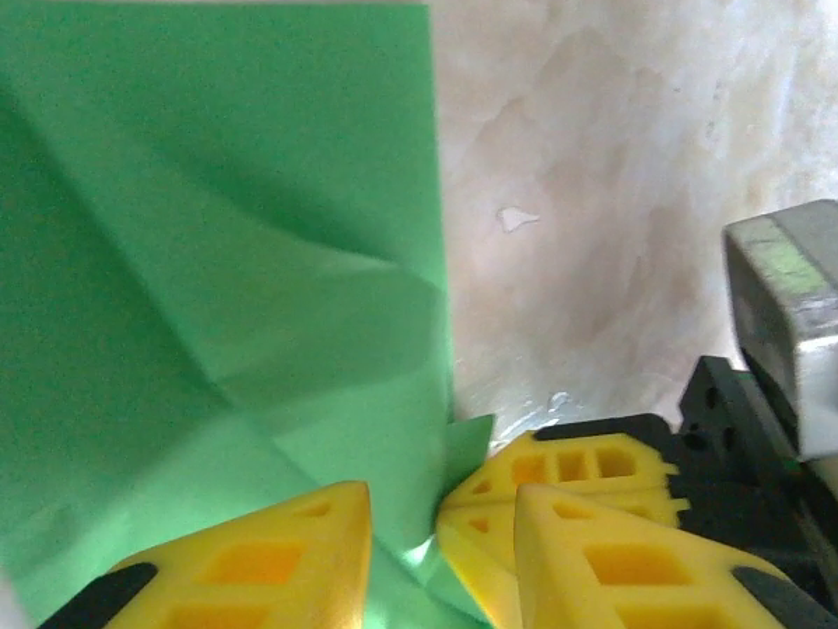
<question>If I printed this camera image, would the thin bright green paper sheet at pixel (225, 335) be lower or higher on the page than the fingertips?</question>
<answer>In the camera image, the thin bright green paper sheet at pixel (225, 335) appears higher than the fingertips.</answer>
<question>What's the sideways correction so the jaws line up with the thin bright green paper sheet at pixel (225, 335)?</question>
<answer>Estimate: 41 millimetres to the left.</answer>
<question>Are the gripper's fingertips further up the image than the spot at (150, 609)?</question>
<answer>Yes.</answer>
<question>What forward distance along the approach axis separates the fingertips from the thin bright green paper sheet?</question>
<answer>21 millimetres from the fingertips.</answer>
